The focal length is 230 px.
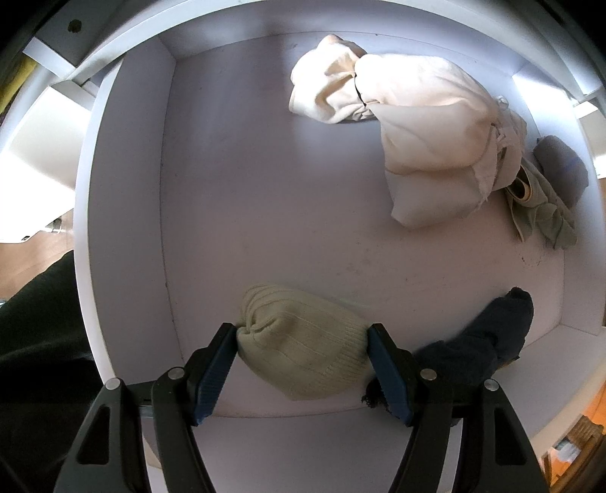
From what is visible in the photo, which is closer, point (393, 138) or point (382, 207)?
point (393, 138)

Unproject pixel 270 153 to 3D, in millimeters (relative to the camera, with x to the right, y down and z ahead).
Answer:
(-19, -73, 142)

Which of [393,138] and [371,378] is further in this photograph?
[371,378]

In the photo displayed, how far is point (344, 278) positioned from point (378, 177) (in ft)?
0.23

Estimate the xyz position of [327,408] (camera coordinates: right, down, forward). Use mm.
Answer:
(21, 106, 148)

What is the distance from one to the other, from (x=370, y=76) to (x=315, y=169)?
0.228ft

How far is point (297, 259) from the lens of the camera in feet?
0.47

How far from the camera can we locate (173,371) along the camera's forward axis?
0.232 ft

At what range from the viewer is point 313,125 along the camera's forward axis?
0.455ft

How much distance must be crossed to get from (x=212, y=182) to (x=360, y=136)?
105 millimetres

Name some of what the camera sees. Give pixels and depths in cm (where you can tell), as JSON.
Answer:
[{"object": "dark blue sock", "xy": [492, 341], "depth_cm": 11.7}, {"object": "green cloth", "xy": [545, 220]}, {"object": "pale green knit hat", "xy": [303, 358], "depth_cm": 10.6}, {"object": "white drawer", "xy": [125, 197]}, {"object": "cream garment", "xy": [424, 144], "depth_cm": 8.8}]

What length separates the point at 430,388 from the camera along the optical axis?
62 millimetres

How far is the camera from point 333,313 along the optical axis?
11.4 centimetres

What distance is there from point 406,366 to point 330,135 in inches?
5.53

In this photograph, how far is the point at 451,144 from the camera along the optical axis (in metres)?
0.08

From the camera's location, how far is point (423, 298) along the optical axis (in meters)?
0.14

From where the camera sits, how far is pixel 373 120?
0.13 meters
